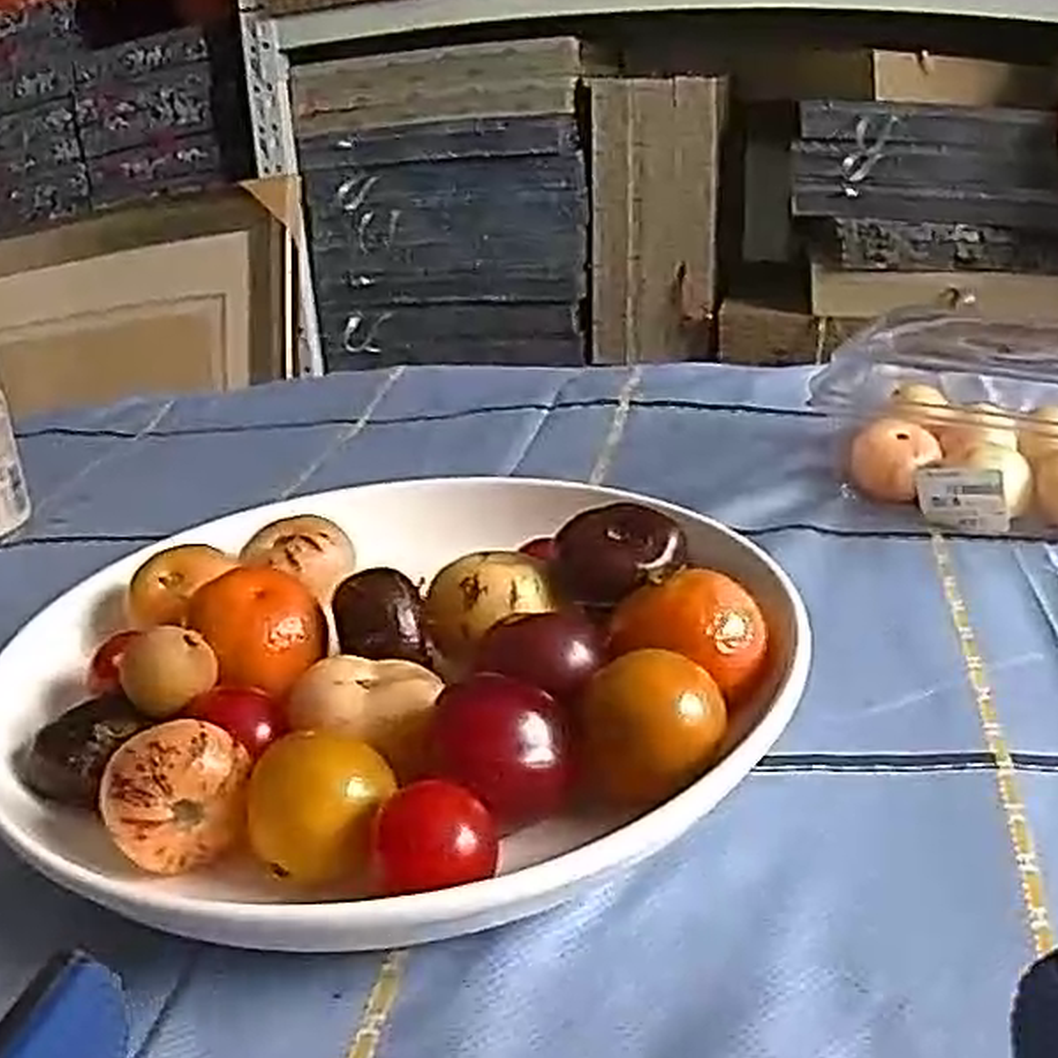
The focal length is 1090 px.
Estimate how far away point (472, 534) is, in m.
0.43
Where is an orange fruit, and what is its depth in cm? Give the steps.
Position in the image: (695, 617)
Endpoints: (627, 598), (767, 653)
Size in pixels = √((767 - 627)² + (653 - 598)²) = 150 px
Real size ≈ 4.2 cm
Distance = focal length × real size / size in pixels = 1090 × 4.2 / 150 = 30.5 cm
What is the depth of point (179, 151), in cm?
141.0
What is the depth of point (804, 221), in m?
1.28
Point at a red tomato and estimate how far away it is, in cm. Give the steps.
Position in the image: (430, 839)
Endpoints: (373, 844), (495, 824)
Size in pixels = √((495 - 373)² + (844 - 824)²) = 124 px
Real size ≈ 2.8 cm
Distance = focal length × real size / size in pixels = 1090 × 2.8 / 124 = 24.6 cm
